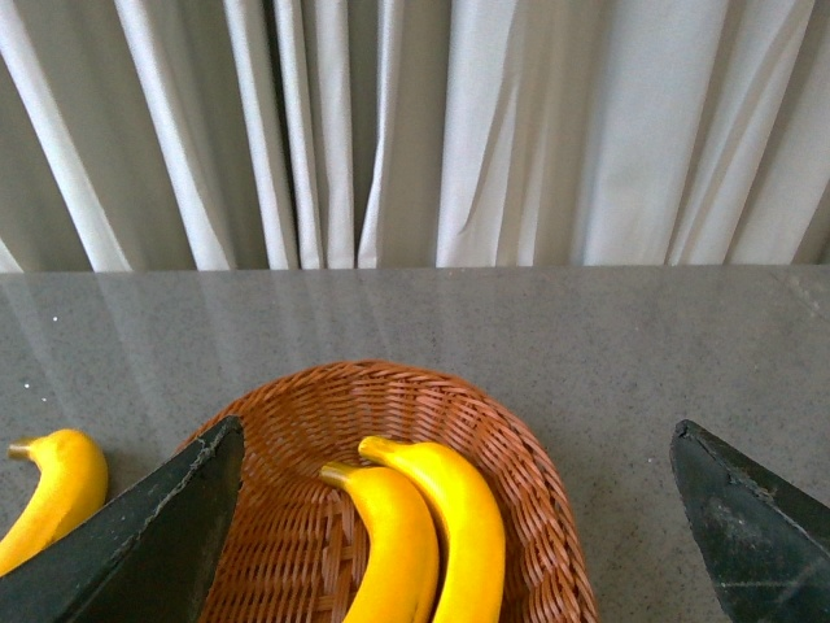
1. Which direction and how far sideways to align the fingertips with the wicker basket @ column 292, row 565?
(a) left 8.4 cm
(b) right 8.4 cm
a
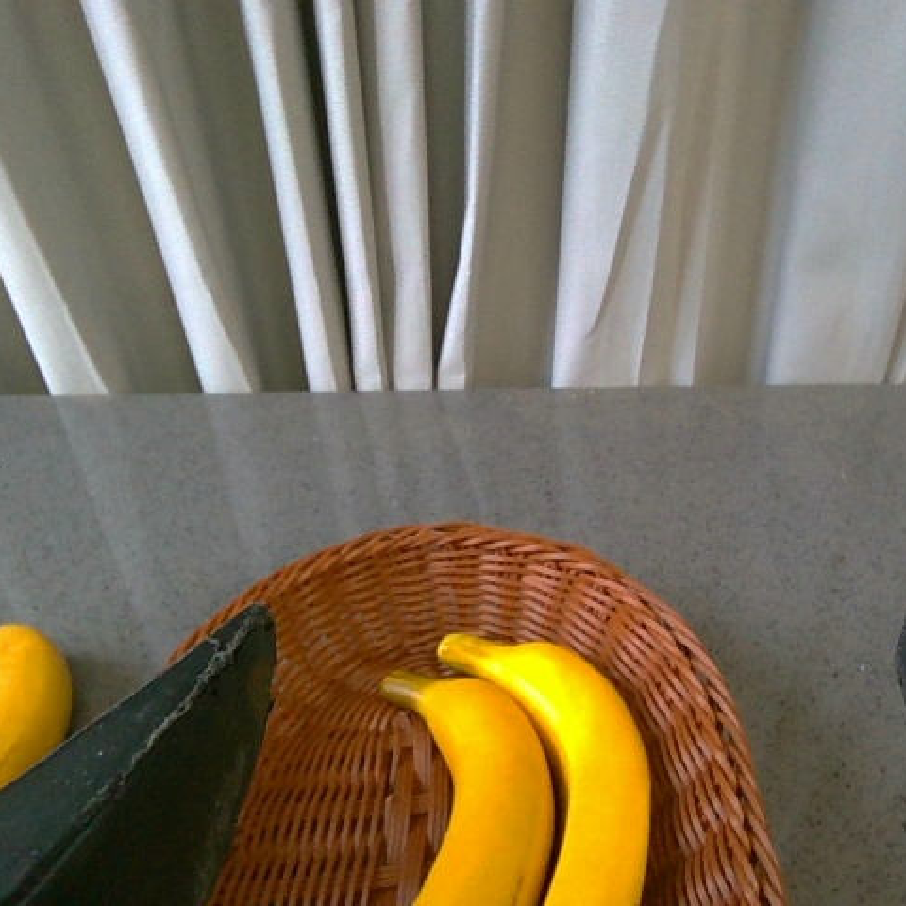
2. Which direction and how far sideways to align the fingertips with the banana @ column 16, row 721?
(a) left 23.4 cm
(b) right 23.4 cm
a
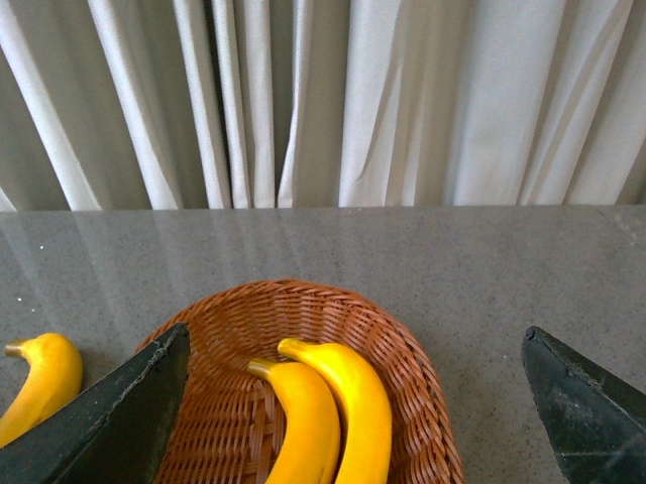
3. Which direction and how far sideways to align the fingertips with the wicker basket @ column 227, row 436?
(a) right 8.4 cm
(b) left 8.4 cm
b
